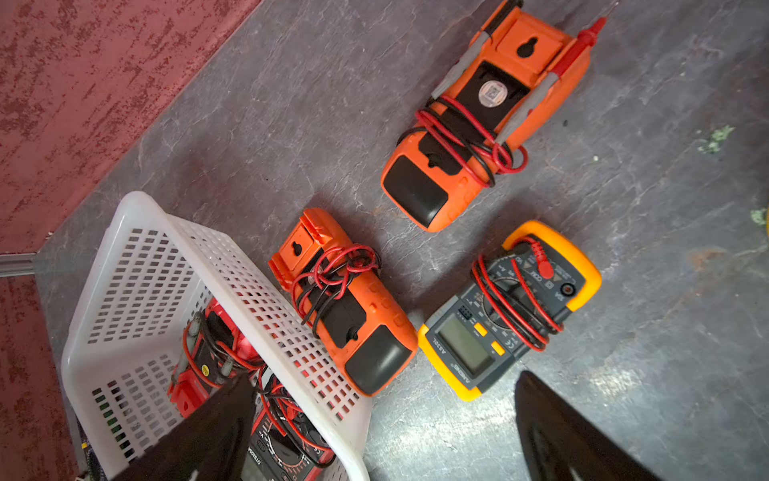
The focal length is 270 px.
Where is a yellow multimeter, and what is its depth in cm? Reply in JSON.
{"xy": [500, 319], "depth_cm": 20.6}
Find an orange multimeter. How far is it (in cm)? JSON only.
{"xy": [364, 329], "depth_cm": 23.0}
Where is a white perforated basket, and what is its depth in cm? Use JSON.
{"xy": [166, 263], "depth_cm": 34.2}
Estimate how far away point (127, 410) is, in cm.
32.8
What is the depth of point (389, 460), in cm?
28.6
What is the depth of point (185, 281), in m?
0.37
